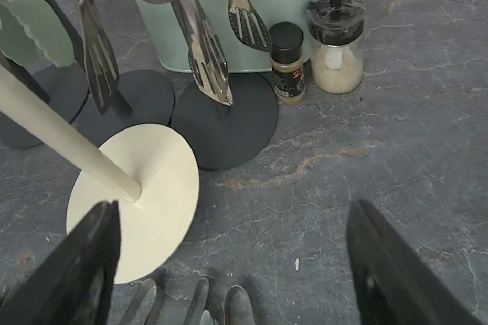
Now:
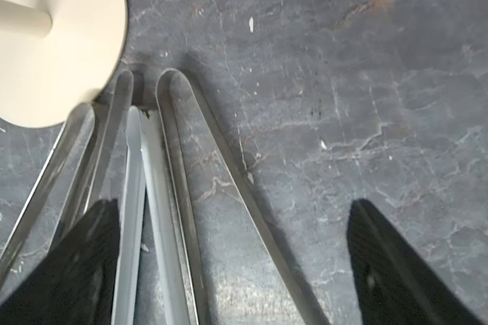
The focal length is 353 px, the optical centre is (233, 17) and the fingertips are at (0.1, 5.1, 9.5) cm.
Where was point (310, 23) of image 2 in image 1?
[340, 273]
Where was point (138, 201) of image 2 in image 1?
out of view
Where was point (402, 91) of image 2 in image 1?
out of view
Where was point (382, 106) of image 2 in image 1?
out of view
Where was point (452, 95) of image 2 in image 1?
out of view
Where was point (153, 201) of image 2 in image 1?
out of view
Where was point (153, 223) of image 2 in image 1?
out of view
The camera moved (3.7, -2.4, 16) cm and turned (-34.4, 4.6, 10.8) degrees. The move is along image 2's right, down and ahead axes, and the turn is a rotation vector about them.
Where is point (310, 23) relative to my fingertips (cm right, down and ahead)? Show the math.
Match in image 1: (340, 273)
Lens distortion: small, but non-square pixels can throw off triangulation
Depth by eye ~ 22.6 cm
Right of the camera = (x - centre x) * depth / focal length = (310 - 233) * 22.6 / 353 = 4.9 cm
Down from the camera = (y - centre y) * depth / focal length = (23 - 17) * 22.6 / 353 = 0.4 cm
Offset = (right, down, depth) - fingertips = (4.9, 0.4, 22.6) - (0.1, 5.1, 9.5) = (4.8, -4.7, 13.1) cm
Between the fingers? no
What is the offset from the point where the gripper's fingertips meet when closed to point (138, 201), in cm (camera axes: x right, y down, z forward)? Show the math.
Match in image 1: out of view, so can't triangulate
Depth by eye ~ 22.0 cm
Right of the camera ~ -5.9 cm
Down from the camera ~ 10.7 cm
Offset = (right, down, depth) - fingertips = (-5.9, 10.7, 22.0) - (0.1, 5.1, 9.5) = (-6.0, 5.6, 12.5) cm
Between the fingers? no
